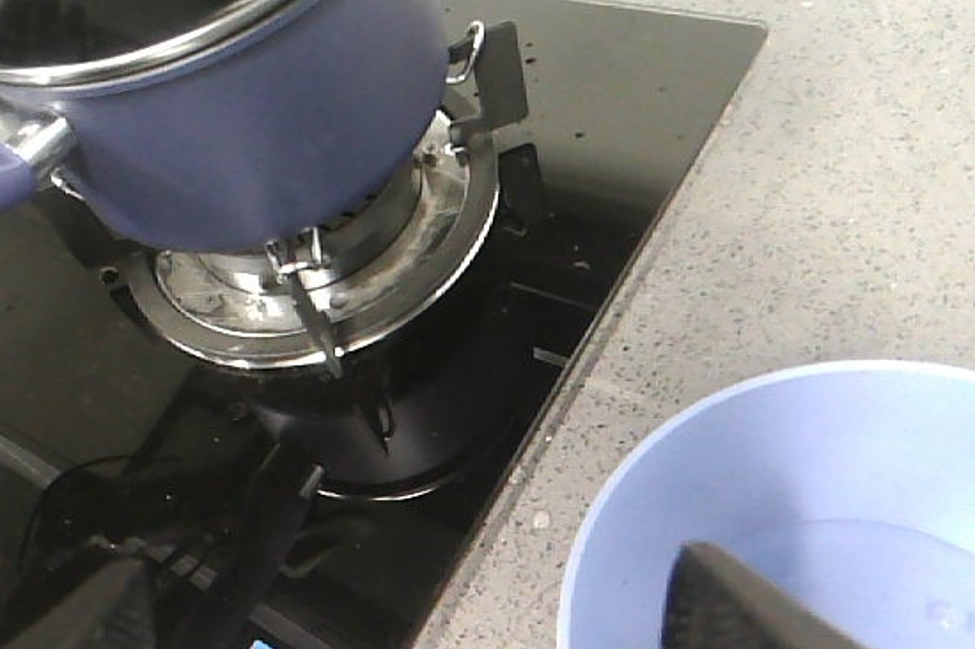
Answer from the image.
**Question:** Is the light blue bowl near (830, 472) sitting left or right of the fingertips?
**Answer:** Right

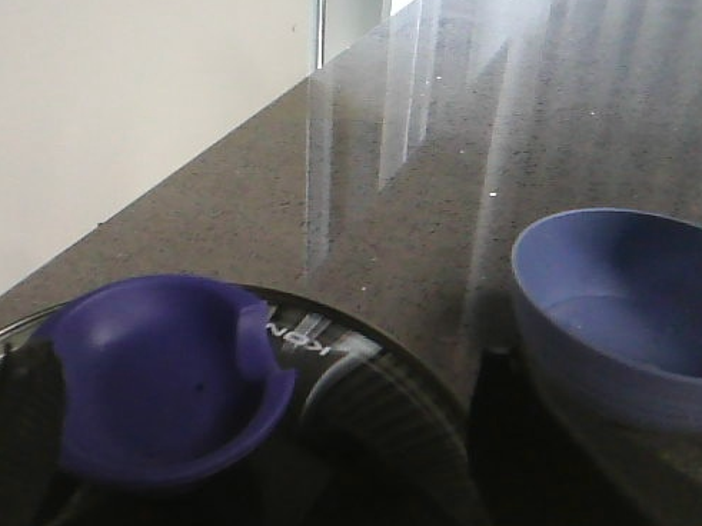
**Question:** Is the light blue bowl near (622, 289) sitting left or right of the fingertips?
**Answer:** Right

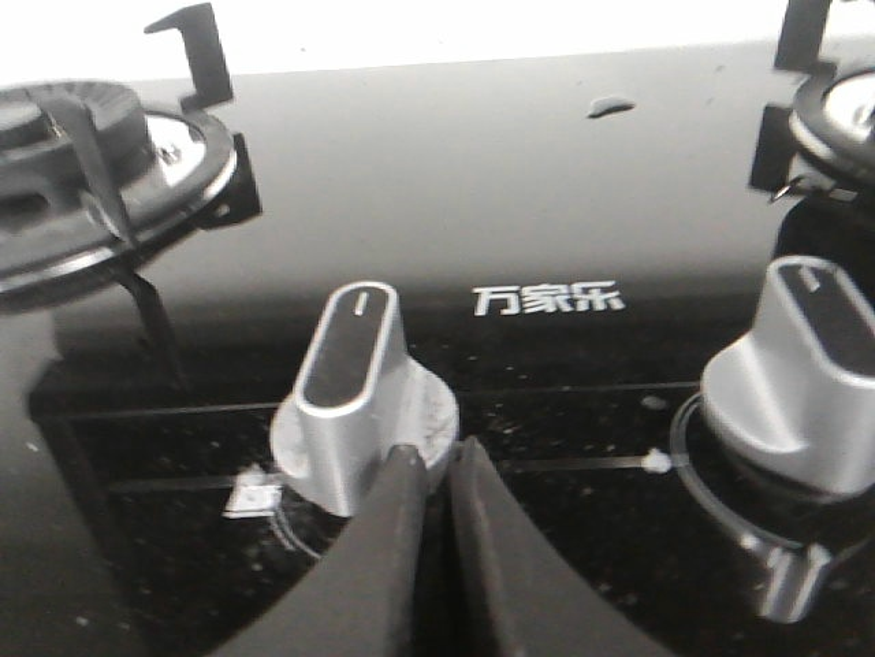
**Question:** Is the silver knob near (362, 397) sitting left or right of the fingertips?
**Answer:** Left

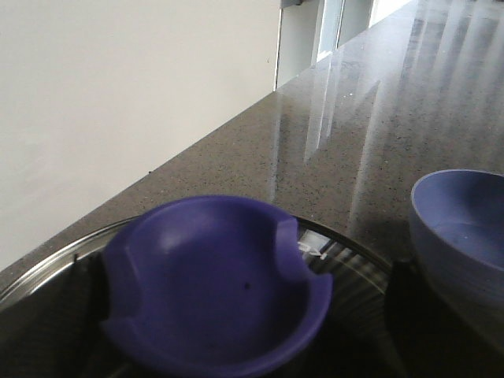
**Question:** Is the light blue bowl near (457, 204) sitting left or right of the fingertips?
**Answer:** Right

